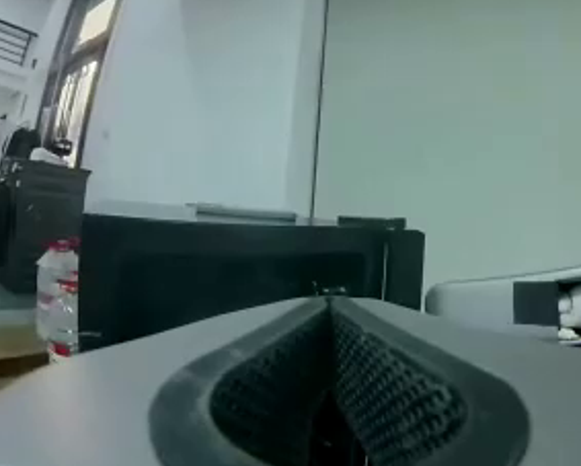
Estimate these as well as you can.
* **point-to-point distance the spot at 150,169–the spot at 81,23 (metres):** 4.5
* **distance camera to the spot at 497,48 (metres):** 1.1
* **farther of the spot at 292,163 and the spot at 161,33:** spot at 161,33
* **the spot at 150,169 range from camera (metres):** 2.2
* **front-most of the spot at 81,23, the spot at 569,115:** spot at 569,115
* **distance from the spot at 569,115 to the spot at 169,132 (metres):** 2.4
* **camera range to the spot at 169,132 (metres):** 2.1
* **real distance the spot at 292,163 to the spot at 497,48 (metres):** 1.2
